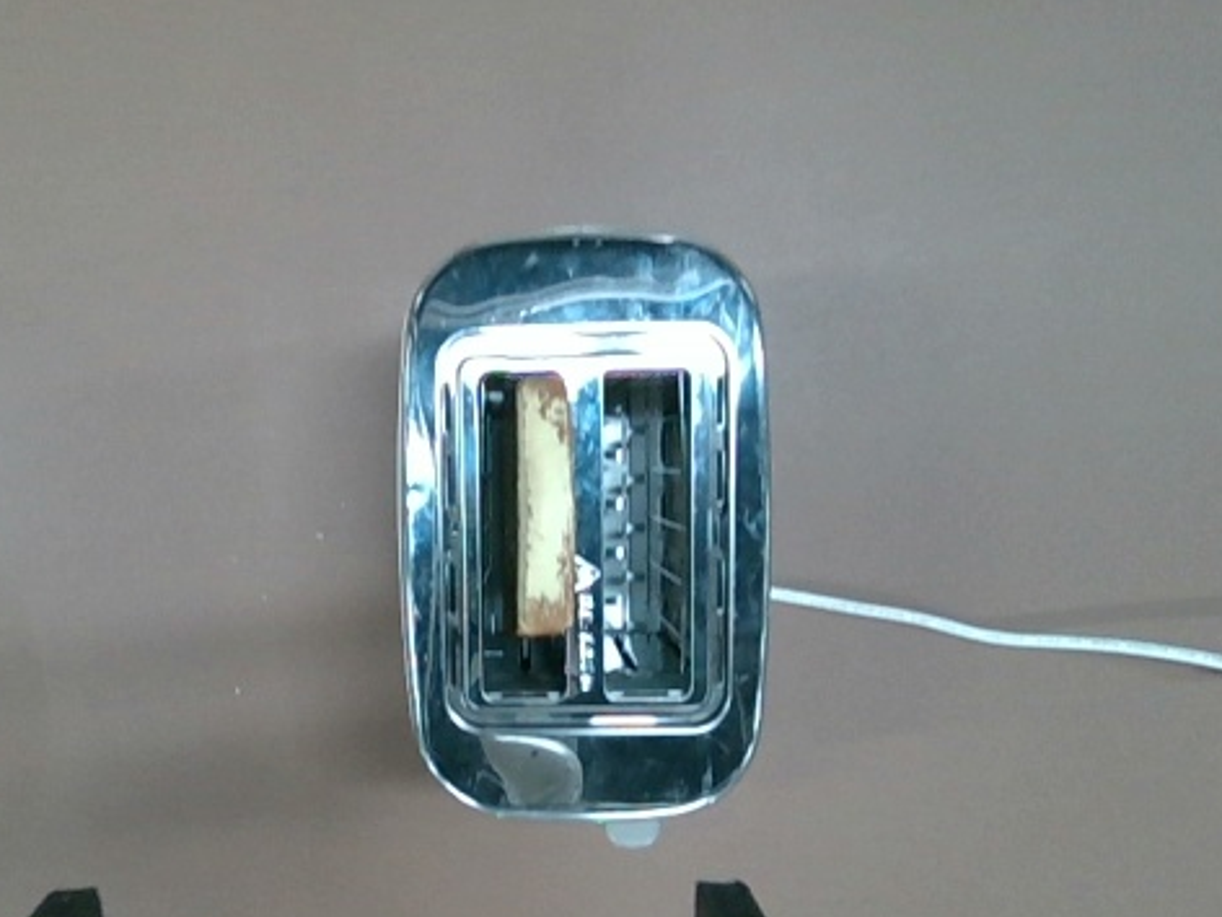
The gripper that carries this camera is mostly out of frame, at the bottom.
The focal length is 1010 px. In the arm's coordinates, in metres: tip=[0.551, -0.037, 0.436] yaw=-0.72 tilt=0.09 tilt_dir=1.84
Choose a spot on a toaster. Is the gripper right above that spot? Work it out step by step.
Toaster: pixel (588, 563)
Going straight down, the gripper lands at: (483, 636)
Offset right in the image: about 0.045 m
Offset up in the image: about 0.030 m
Image right, in the arm's axes = (cos(yaw), sin(yaw)) = (cos(-0.72), sin(-0.72)) = (0.752, -0.659)
Image up, in the arm's axes = (-sin(yaw), cos(yaw)) = (0.659, 0.752)
Move = offset right * image right + offset up * image up = 0.045 * (0.752, -0.659) + 0.030 * (0.659, 0.752) = (0.054, -0.007) m
Goal = tip + move = (0.551, -0.037) + (0.054, -0.007) = (0.605, -0.044) m
Distance to move = sqrt(0.054^2 + (-0.007)^2) = 0.054 m
Lined up (within 0.02 m)? 0.054 >= 0.02, so no
